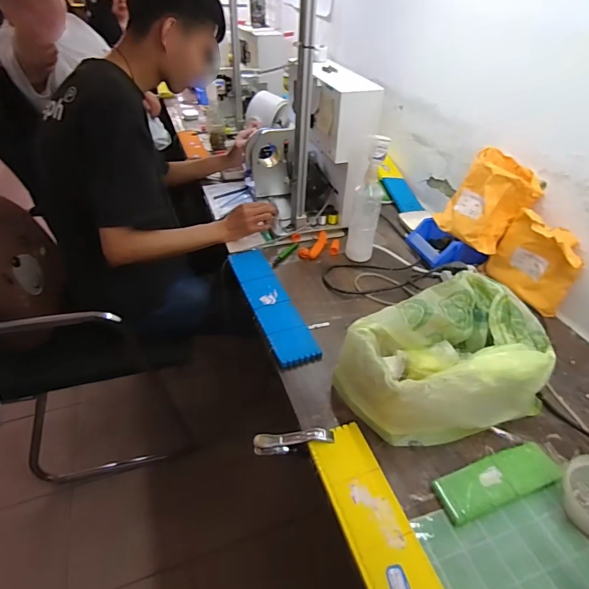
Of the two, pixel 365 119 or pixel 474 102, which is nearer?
pixel 365 119

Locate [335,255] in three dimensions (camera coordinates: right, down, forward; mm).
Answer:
(100, -94, 978)

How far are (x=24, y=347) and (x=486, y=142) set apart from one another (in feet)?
3.769

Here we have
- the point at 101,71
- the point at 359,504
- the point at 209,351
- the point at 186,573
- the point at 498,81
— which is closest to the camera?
the point at 359,504

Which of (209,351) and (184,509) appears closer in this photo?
(184,509)

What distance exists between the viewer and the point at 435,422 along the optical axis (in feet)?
1.917

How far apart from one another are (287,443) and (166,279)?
57.0 centimetres

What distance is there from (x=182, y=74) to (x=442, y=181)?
713mm

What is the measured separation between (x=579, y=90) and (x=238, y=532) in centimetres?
123.0

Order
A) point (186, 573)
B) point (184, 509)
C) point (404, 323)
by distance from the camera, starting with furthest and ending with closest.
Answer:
1. point (184, 509)
2. point (186, 573)
3. point (404, 323)

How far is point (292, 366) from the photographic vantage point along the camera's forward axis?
705 millimetres

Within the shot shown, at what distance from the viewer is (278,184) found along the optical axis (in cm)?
112.7

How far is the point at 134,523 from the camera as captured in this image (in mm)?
1099

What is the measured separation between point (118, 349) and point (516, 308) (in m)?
0.820

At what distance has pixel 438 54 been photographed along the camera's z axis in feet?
3.481

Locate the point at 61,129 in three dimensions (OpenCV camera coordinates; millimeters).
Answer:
(-494, -349, 850)

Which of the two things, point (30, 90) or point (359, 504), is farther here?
point (30, 90)

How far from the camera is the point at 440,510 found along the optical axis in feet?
1.748

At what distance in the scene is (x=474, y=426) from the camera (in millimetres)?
598

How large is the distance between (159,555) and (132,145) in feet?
3.284

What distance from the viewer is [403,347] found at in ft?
2.195

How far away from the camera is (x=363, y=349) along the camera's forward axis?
601 mm

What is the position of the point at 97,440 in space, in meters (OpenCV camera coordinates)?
(-0.625, 0.465, 1.286)
